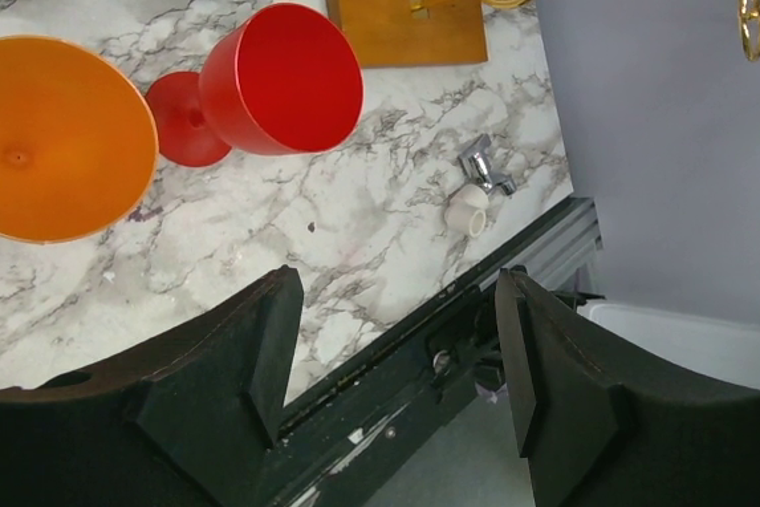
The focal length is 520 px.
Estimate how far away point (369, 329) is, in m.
0.542
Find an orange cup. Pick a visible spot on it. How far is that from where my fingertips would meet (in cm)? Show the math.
Where the fingertips would meet: at (397, 282), depth ~ 14.9 cm
Orange cup: at (76, 150), depth ~ 28.0 cm
Forward = object depth - fingertip depth = 28.0 - 14.9 = 13.1 cm
Right of the fingertips ~ -18.1 cm
Down from the fingertips ~ -5.4 cm
Total distance = sqrt(forward**2 + right**2 + down**2) = sqrt(13.1**2 + (-18.1)**2 + (-5.4)**2) = 23.0 cm
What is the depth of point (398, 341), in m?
0.572
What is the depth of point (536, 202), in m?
0.748
